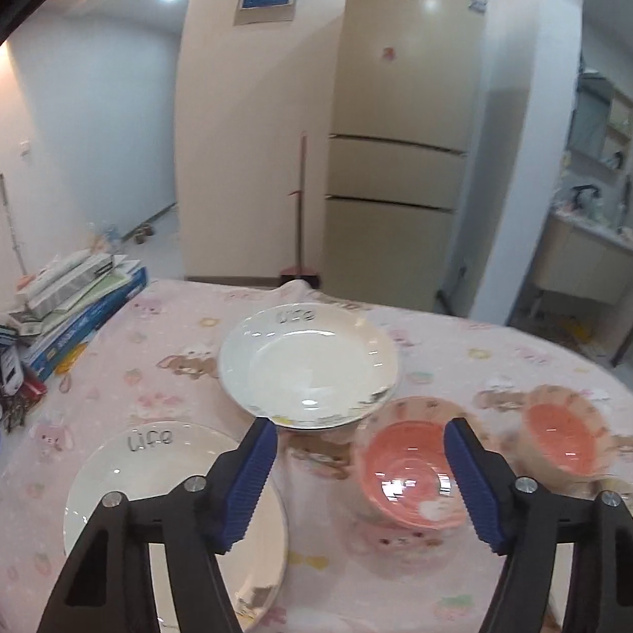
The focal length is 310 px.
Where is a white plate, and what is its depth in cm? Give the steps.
Pixel: (303, 366)
Endpoints: (218, 366), (398, 366)
Size in the image = 398 - 218 = 180 px
Actual size ≈ 19.5 cm
Distance = focal length * actual size / size in the image = 310 * 19.5 / 180 = 33.6 cm
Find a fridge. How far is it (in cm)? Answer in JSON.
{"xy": [381, 133], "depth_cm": 93.1}
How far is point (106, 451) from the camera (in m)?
0.19
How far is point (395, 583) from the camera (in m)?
0.18
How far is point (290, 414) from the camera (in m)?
0.30
